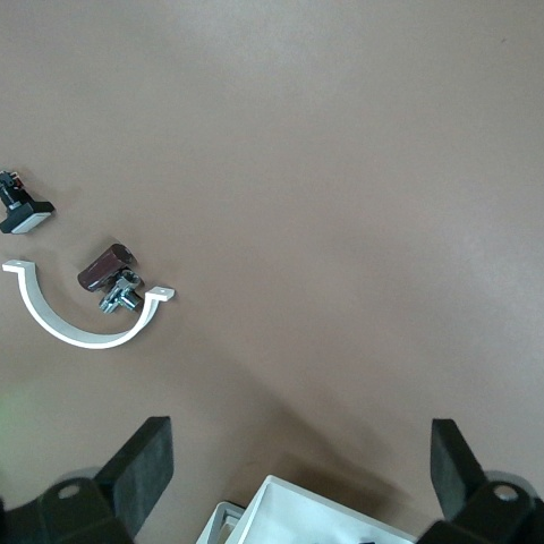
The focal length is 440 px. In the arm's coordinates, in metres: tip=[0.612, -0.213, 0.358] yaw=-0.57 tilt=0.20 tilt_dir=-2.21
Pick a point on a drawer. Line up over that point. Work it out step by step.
Drawer: pixel (302, 509)
Going straight down, the gripper lands at: (324, 240)
Error right in the picture ≈ -0.029 m
Error up in the picture ≈ -0.298 m
Picture right, in the arm's axes = (cos(yaw), sin(yaw)) = (cos(-0.57), sin(-0.57)) = (0.842, -0.540)
Picture up, in the arm's axes = (-sin(yaw), cos(yaw)) = (0.540, 0.842)
Move = error right × picture right + error up × picture up = -0.029 × (0.842, -0.540) + (-0.298) × (0.540, 0.842) = (-0.185, -0.235) m
New position = tip + move = (0.612, -0.213) + (-0.185, -0.235) = (0.427, -0.448) m
Length of the move = √((-0.185)² + (-0.235)²) = 0.299 m
Already lined up (within 0.02 m)? 0.299 ≥ 0.02, so no
